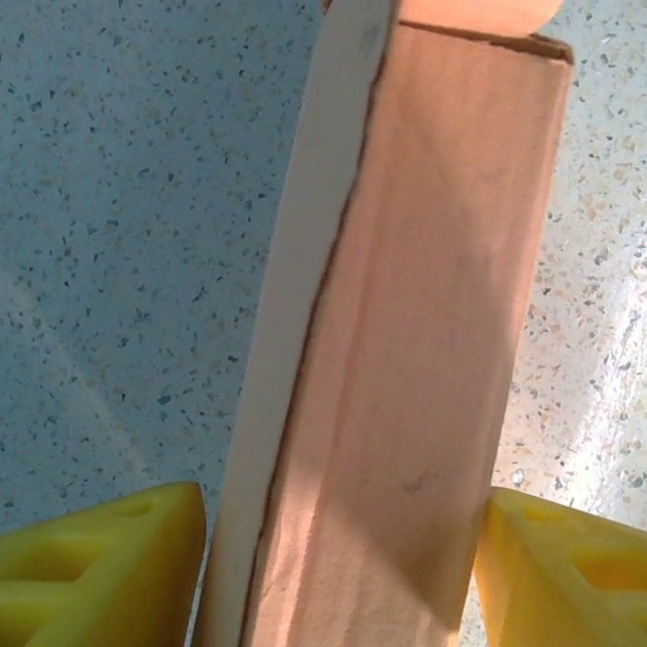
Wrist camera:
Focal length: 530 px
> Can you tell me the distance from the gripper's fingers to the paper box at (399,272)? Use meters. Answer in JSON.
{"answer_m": 0.049}
